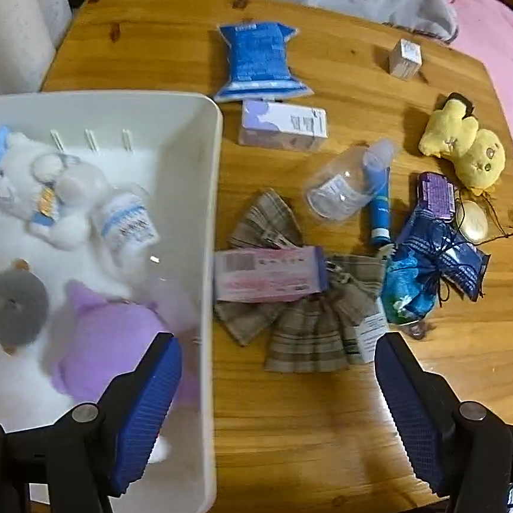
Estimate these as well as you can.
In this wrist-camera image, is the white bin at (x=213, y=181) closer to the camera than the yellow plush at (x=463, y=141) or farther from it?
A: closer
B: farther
A: closer
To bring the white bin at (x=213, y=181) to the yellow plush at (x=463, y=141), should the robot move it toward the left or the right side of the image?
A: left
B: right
B: right
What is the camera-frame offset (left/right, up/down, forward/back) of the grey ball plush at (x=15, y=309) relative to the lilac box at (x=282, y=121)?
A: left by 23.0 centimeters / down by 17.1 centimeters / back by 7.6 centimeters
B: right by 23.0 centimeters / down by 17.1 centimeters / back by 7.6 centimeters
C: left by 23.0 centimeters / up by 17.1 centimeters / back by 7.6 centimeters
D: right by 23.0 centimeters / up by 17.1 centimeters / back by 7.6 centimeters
A: left by 23.0 centimeters / down by 17.1 centimeters / back by 7.6 centimeters
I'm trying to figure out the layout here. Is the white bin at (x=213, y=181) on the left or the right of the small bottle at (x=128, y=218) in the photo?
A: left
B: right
B: right
